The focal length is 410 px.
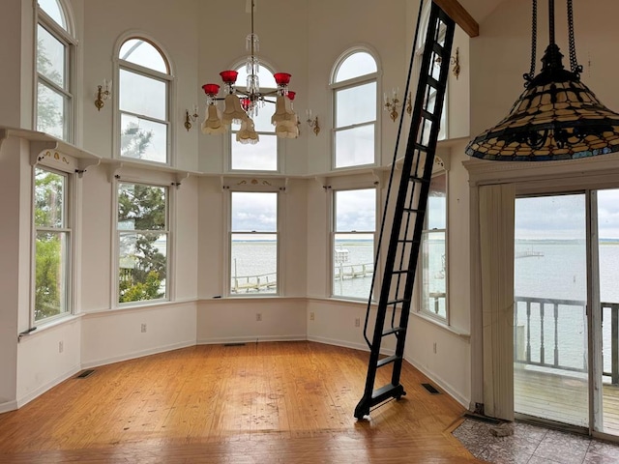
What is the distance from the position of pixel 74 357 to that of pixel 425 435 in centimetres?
418

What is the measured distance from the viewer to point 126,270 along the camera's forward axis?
5.73m

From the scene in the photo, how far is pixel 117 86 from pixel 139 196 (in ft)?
4.88

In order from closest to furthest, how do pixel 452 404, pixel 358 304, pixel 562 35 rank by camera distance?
pixel 562 35
pixel 452 404
pixel 358 304

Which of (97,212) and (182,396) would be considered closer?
(182,396)

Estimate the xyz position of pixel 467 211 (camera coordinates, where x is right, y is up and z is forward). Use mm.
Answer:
(1582, 208, 4141)

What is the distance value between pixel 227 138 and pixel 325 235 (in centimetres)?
216

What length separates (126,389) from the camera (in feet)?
14.9

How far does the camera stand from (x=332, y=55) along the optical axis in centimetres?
643

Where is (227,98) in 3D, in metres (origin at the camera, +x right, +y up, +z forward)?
(-0.70, 1.15, 3.55)

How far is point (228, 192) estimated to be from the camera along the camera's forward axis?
655cm

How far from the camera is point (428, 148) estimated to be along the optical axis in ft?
12.7

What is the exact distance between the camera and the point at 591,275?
11.1 feet

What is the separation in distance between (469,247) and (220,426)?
2.83 metres

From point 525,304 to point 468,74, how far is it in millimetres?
2223

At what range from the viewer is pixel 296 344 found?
6461 millimetres

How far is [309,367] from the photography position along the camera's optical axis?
209 inches

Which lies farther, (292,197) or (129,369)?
(292,197)

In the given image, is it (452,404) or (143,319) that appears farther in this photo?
(143,319)

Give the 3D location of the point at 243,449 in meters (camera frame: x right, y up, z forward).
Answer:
(-0.52, -1.69, 3.23)

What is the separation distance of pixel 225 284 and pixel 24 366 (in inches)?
114

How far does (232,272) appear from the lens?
21.6 ft

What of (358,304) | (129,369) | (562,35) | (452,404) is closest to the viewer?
(562,35)
